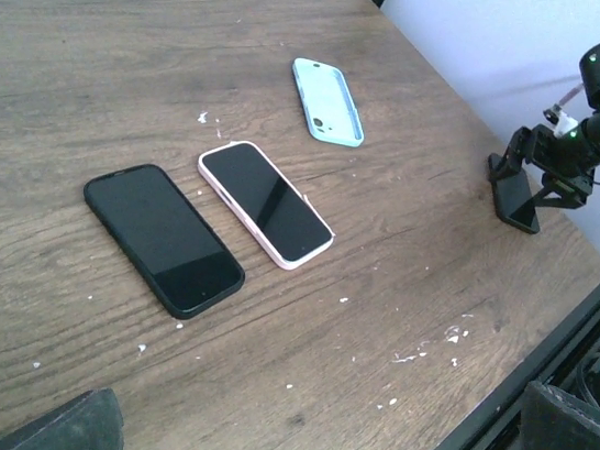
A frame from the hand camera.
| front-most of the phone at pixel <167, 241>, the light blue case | the phone |
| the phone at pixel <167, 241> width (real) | 7.5 cm |
